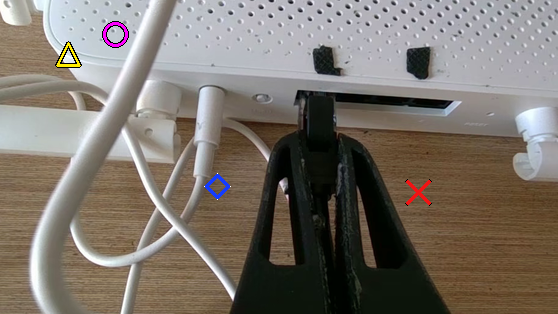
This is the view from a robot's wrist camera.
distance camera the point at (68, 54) 4.9in
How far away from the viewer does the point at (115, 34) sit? 5.0in
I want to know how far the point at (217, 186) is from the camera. 5.8in
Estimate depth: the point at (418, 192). 6.0in
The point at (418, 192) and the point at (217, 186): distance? 3.1in
